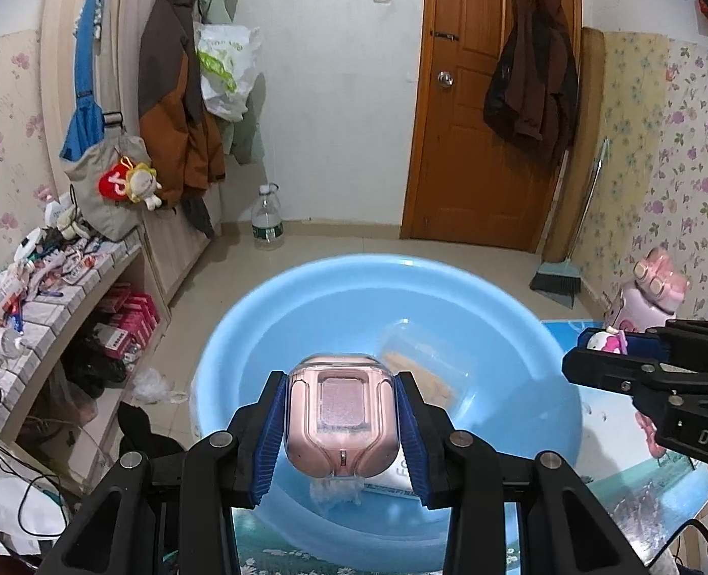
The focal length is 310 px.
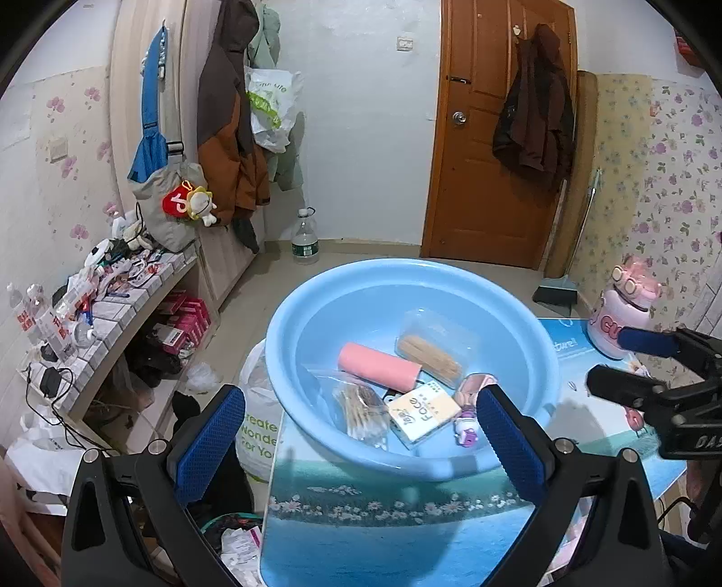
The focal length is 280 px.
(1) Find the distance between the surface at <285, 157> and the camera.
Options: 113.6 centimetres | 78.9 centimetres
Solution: 113.6 centimetres
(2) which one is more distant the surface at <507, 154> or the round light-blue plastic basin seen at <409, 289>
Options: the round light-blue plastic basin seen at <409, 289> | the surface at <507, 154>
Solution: the surface at <507, 154>
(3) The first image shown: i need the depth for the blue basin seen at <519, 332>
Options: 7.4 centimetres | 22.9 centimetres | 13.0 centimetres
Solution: 22.9 centimetres
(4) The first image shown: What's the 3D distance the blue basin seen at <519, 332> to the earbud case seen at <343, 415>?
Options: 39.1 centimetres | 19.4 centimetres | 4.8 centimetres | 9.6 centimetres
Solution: 19.4 centimetres
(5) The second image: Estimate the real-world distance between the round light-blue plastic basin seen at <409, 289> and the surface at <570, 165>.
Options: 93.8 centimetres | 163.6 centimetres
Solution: 163.6 centimetres
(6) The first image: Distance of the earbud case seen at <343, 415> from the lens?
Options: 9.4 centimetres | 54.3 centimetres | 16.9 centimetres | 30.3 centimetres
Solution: 9.4 centimetres
